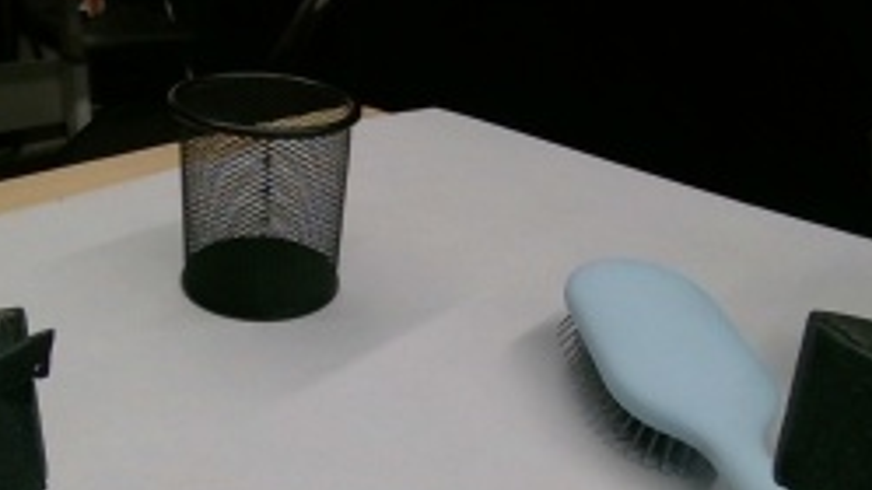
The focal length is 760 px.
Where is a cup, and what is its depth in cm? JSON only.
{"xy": [281, 236], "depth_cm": 35.3}
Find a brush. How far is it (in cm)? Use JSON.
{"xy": [656, 344], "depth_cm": 31.2}
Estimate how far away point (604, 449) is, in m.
0.317
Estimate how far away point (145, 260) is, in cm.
41.9
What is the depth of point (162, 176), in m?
0.527
